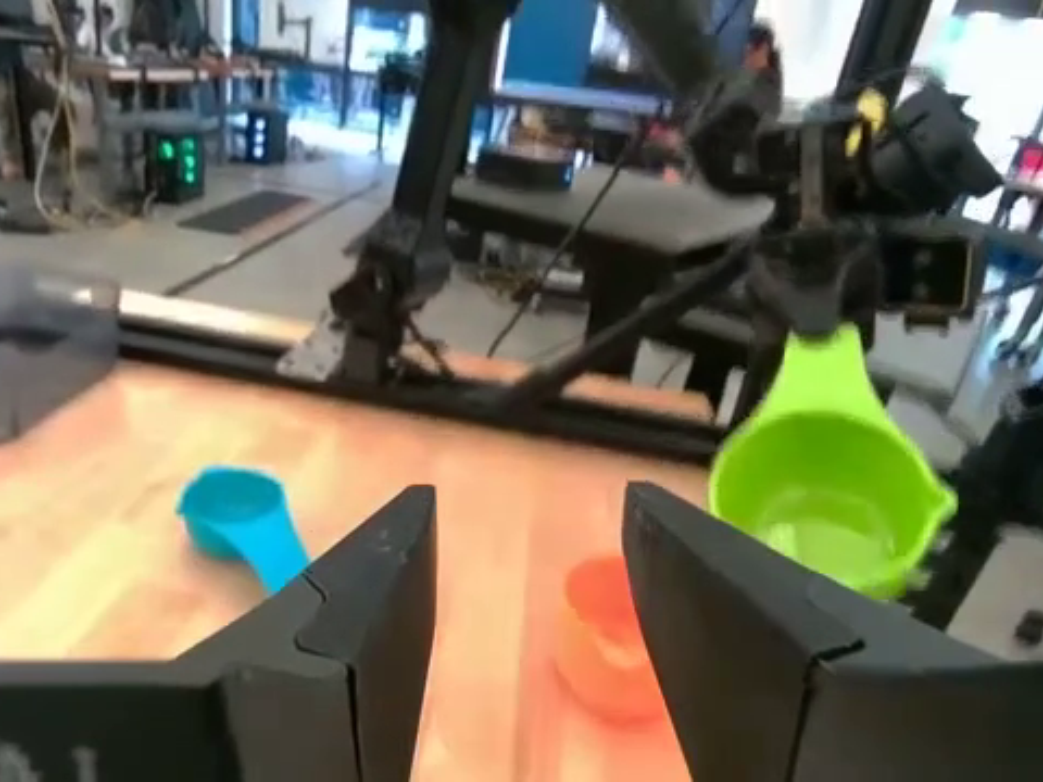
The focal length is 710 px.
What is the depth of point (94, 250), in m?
3.574
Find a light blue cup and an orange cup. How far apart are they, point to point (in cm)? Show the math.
Light blue cup: pixel (233, 509), depth: about 46.9 cm
Orange cup: pixel (600, 650), depth: about 35.5 cm
Difference across the image: about 22.8 cm
Depth difference = 46.9 - 35.5 = 11.4 cm
Distance = sqrt(difference across the image^2 + depth difference^2) = sqrt(22.8^2 + 11.4^2) = 25.5 cm
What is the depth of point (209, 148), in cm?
539.8
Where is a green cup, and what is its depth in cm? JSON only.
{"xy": [828, 487], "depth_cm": 29.5}
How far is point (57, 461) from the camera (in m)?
0.520
